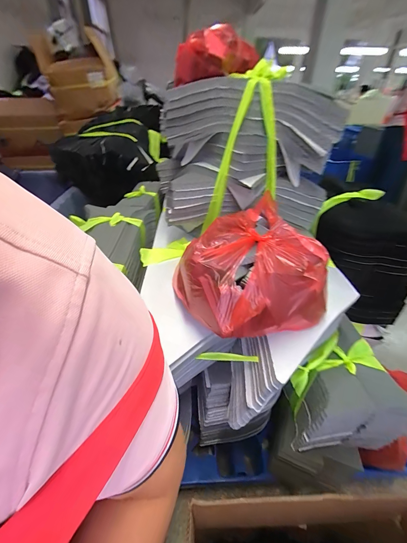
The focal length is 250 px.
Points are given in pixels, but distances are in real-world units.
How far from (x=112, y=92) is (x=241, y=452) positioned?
76.00 inches

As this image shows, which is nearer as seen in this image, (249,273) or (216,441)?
(249,273)

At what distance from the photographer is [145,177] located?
1105 millimetres

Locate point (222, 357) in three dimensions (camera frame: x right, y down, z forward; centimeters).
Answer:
(3.9, 18.0, 52.7)

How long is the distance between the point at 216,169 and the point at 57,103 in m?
1.333

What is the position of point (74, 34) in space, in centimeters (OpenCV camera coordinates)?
(-71.5, -131.4, 139.4)

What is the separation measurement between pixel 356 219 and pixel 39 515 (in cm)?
88.1

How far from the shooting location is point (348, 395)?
617 millimetres

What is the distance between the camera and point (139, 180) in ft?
3.611

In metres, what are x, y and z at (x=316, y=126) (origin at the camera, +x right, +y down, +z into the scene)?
(0.254, -0.327, 0.566)

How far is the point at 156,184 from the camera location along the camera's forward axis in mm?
1087

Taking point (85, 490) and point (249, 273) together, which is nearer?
point (85, 490)

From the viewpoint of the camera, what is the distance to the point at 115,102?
1.442 m

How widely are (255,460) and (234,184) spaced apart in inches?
37.75

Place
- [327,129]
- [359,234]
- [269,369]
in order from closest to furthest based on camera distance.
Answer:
[269,369], [327,129], [359,234]

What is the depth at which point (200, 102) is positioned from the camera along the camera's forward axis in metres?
0.582

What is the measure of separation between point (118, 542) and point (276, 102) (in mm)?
747

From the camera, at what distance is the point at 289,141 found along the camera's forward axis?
23.52 inches

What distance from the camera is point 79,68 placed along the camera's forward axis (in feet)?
4.450

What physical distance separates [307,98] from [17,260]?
642 millimetres

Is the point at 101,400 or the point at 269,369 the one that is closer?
the point at 101,400

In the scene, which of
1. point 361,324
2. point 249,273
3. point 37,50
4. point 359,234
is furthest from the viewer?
point 37,50

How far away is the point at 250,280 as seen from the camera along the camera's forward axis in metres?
0.407
